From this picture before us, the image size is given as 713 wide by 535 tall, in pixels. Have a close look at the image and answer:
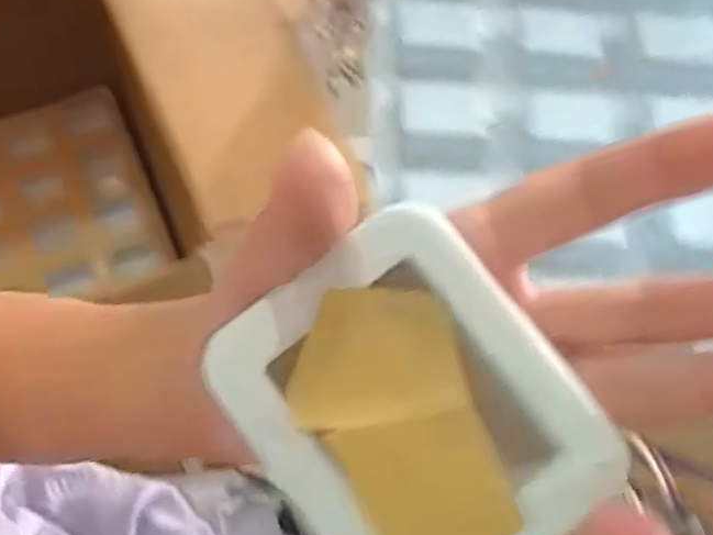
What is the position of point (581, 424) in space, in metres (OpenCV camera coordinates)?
(0.049, 0.035, 0.176)

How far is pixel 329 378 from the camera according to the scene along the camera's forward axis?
6.90 inches

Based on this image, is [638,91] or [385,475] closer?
[385,475]

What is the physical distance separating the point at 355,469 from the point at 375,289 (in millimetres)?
41

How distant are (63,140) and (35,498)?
59.6 cm

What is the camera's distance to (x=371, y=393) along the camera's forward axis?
0.174 meters

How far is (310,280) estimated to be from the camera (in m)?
0.175

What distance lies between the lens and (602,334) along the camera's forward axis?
0.203m

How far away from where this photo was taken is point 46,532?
44.7cm

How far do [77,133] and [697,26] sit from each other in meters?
0.714

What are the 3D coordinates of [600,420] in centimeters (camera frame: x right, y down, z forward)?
(5.3, 3.4, 17.6)

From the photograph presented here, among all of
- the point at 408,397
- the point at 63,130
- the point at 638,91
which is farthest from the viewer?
the point at 63,130

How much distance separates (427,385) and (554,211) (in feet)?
0.203

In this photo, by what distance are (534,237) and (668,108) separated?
0.382 m

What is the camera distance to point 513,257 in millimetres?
211

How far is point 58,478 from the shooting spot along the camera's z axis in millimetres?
478

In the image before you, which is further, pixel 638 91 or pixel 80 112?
pixel 80 112

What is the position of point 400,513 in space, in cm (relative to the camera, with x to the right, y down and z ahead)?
(0.9, 5.5, 17.6)

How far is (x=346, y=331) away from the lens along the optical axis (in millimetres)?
175

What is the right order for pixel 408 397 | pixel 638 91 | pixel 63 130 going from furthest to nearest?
1. pixel 63 130
2. pixel 638 91
3. pixel 408 397

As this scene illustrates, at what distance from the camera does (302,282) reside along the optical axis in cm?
17.5

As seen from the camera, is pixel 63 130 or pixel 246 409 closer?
pixel 246 409

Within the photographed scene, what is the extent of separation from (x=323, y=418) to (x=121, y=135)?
86.6 cm
